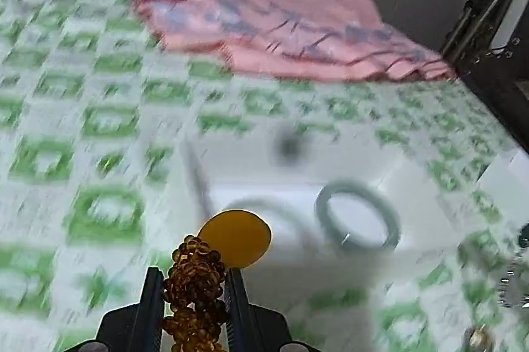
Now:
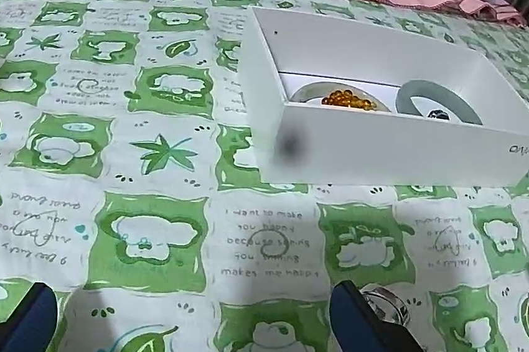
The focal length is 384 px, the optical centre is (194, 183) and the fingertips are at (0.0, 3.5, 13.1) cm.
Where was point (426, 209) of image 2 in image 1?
[335, 320]
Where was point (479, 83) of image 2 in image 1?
[398, 178]
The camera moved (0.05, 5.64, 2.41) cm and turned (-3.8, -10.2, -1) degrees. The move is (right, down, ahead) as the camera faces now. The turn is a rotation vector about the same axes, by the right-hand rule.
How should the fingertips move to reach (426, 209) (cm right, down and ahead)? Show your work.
Match in image 1: (335, 320)
Lens distortion: too large to triangulate
Depth ≈ 17.1 cm
Right of the camera ≈ 11.9 cm
Down from the camera ≈ 1.3 cm
Offset = (right, down, depth) − fingertips = (11.9, 1.3, 17.1) − (0.0, 3.5, 13.1) = (11.9, -2.2, 4.0) cm
If I closed now, would that point be between the fingertips? no
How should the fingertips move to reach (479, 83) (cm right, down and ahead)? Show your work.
Match in image 1: (398, 178)
Lens distortion: too large to triangulate
Depth ≈ 22.0 cm
Right of the camera ≈ 21.2 cm
Down from the camera ≈ -7.5 cm
Offset = (right, down, depth) − fingertips = (21.2, -7.5, 22.0) − (0.0, 3.5, 13.1) = (21.2, -11.0, 8.9) cm
If I closed now, would that point be between the fingertips? no
